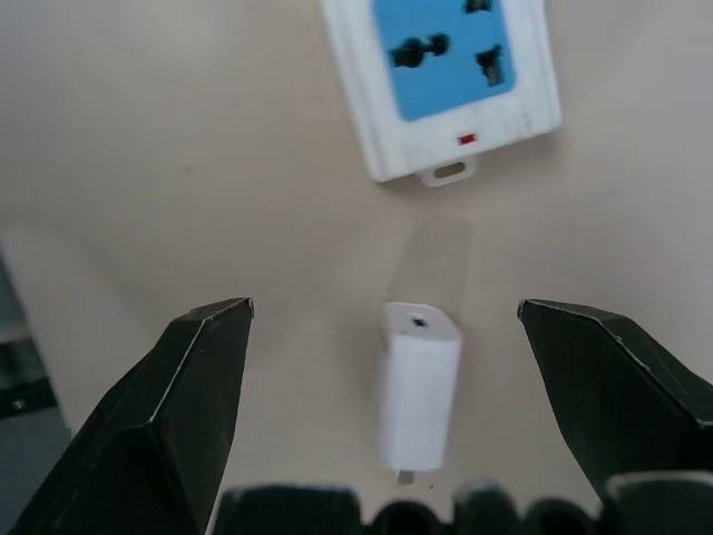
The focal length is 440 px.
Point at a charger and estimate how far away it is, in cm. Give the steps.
Pixel: (418, 386)
Edges: (417, 471), (424, 305)
Size in the image = sqrt((424 - 417)^2 + (471 - 305)^2) = 166 px
Real size: about 5.8 cm
Distance from the camera = focal length * real size / size in the image = 440 * 5.8 / 166 = 15.4 cm
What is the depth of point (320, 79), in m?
0.148
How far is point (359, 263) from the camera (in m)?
0.169
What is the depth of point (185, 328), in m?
0.075
